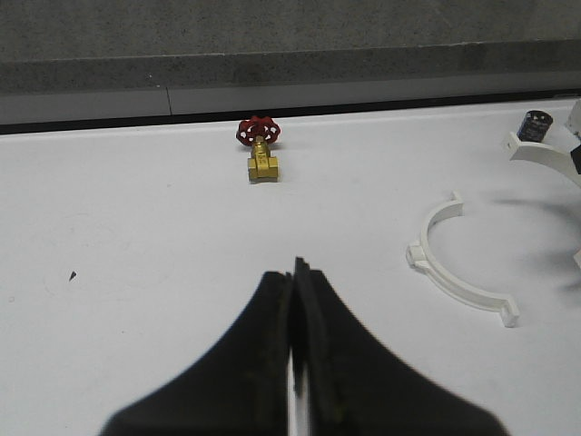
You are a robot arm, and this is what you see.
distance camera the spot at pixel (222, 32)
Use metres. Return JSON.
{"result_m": 0.558}
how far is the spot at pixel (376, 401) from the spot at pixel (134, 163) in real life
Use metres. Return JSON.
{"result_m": 0.506}
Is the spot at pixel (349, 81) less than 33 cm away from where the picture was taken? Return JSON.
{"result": false}
